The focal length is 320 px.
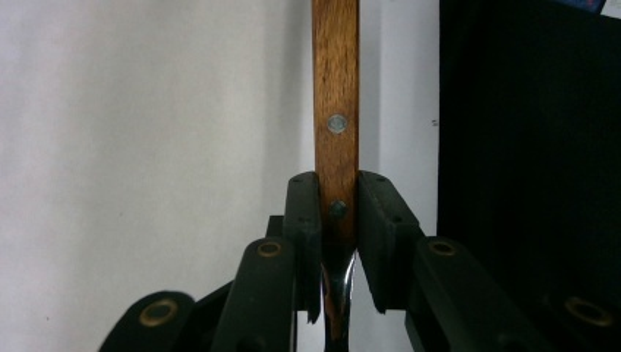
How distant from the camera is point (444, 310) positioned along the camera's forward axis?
0.05 metres

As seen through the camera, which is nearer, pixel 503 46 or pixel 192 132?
pixel 192 132

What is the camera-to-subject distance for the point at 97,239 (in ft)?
0.47

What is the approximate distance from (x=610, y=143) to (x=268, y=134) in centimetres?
16.3

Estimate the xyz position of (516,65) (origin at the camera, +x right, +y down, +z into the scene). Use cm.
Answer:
(11.0, -5.9, 16.8)

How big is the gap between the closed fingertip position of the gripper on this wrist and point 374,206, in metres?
0.04

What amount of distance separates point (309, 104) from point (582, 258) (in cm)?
14.5

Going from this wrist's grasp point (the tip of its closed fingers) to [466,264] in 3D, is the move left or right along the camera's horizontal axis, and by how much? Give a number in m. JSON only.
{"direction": "right", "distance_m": 0.020}

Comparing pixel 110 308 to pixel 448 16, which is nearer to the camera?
pixel 110 308

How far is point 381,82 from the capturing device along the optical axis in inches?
5.84

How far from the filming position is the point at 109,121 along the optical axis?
0.15 meters

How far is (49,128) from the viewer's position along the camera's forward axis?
15.1 cm

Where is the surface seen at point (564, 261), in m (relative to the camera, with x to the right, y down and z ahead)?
(0.121, 0.041, 0.150)

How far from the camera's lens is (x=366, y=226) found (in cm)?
8.3

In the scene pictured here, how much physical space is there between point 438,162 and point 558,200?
67 mm

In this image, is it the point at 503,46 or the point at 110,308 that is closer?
the point at 110,308

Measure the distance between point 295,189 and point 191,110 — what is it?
89 mm

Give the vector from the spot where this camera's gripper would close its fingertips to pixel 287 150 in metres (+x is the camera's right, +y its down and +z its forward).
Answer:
(-0.020, -0.019, 0.033)

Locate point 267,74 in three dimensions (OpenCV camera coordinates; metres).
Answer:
(-0.021, -0.048, 0.150)

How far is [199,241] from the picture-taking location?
5.64 inches

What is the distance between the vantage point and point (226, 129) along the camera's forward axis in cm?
14.8

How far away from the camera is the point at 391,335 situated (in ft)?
0.45

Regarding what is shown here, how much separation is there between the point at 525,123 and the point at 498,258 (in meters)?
0.07

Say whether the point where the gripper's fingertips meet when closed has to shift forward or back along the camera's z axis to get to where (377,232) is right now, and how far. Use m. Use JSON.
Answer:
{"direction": "back", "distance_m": 0.038}
